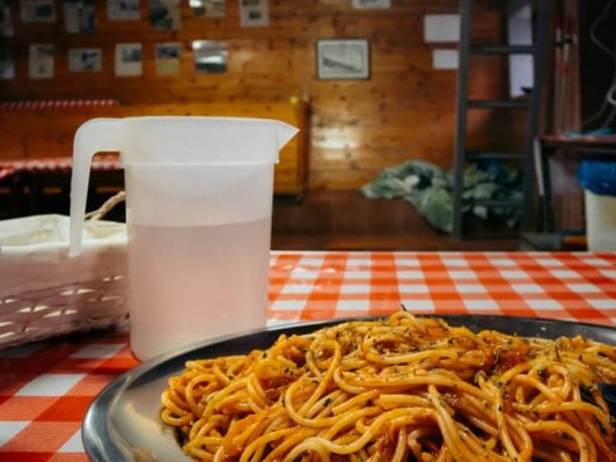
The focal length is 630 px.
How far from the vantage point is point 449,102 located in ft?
25.3

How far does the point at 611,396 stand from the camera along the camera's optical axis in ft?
1.73

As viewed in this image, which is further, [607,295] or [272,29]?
[272,29]

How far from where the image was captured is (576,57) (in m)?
5.12

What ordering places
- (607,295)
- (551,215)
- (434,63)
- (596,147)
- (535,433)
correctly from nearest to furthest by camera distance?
(535,433) < (607,295) < (596,147) < (551,215) < (434,63)

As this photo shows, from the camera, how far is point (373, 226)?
6300 millimetres

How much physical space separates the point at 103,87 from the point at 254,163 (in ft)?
26.4

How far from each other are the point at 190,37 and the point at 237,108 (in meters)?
1.62

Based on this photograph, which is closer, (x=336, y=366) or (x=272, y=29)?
(x=336, y=366)

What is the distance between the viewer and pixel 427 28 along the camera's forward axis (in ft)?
25.0

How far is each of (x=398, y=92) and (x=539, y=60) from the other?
271cm

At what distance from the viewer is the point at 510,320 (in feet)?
2.57

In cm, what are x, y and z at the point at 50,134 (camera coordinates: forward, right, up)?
(720, -270, 102)

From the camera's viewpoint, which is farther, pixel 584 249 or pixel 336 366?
pixel 584 249

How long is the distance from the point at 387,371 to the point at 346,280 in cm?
64

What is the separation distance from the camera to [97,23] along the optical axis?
8186 mm

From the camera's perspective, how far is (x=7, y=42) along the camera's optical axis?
8.43 meters

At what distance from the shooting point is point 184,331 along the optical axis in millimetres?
782

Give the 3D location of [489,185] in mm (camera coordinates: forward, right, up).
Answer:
(6101, 1829, 455)

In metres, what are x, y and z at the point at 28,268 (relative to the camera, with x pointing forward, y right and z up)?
(0.80, -0.33, -0.04)

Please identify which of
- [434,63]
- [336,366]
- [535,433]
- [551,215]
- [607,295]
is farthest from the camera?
[434,63]

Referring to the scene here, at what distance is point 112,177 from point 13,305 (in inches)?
209

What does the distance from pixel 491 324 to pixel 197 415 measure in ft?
1.29
